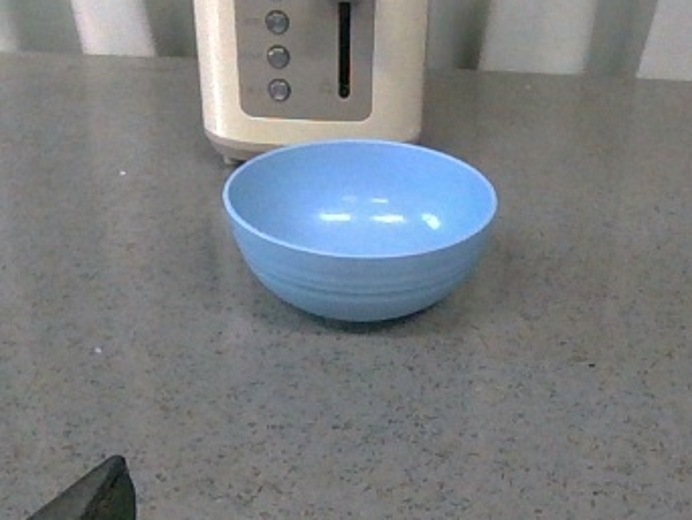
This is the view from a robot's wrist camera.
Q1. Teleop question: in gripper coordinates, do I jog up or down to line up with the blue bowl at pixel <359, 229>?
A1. down

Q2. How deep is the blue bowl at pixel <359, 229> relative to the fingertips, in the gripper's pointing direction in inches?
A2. 13.6

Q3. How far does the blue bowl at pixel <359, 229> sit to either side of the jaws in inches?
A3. left by 1.0

